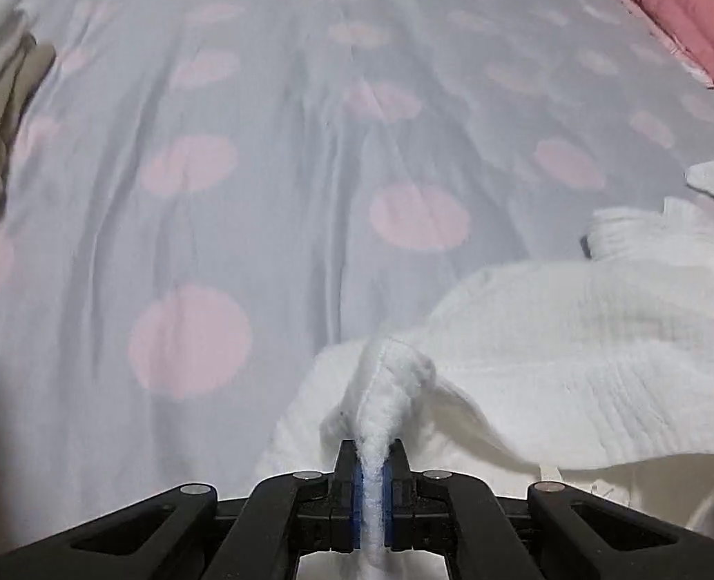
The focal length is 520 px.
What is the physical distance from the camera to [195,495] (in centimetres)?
9.0

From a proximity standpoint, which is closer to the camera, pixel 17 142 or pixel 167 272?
pixel 167 272

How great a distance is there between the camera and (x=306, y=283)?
297mm

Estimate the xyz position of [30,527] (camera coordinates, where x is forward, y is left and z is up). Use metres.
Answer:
(0.194, 0.160, -0.110)

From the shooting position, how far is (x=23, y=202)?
31.4 cm

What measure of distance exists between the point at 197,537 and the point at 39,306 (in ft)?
0.818

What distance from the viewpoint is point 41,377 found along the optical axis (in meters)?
0.241

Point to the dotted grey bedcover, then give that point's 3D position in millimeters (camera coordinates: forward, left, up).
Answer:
(304, 111), at (400, 43, 144)

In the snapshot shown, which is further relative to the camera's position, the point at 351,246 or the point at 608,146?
the point at 608,146

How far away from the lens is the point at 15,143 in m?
0.352

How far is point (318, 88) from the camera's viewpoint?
16.70 inches

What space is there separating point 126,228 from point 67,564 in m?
0.281

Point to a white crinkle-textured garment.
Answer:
(614, 344)

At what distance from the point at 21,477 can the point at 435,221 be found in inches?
11.46

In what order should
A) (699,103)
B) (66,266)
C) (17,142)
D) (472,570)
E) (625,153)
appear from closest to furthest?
(472,570), (66,266), (17,142), (625,153), (699,103)

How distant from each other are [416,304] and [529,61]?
391mm

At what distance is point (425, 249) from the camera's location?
1.053 ft

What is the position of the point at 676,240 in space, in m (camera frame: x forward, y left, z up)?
(0.327, -0.233, 0.041)

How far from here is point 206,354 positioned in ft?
0.864
